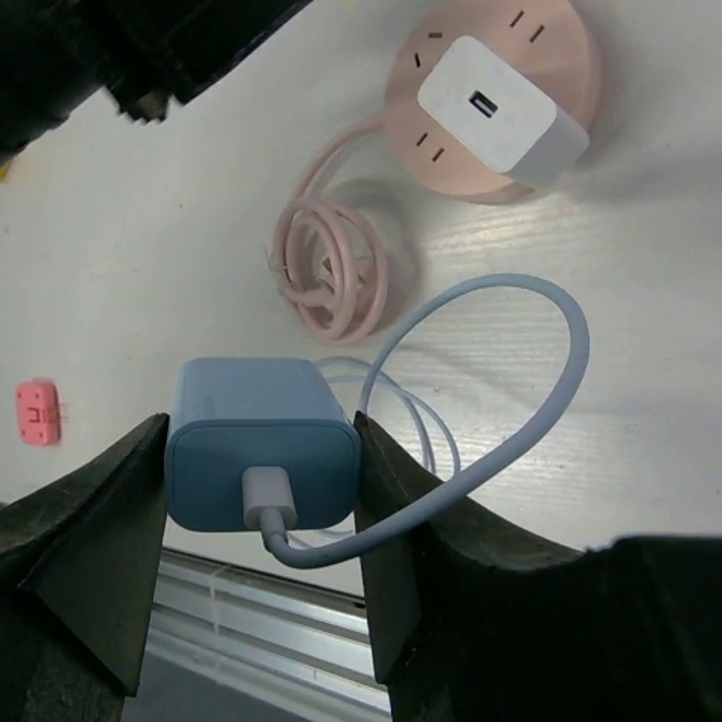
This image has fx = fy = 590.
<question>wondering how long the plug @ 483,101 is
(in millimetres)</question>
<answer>67 mm.</answer>
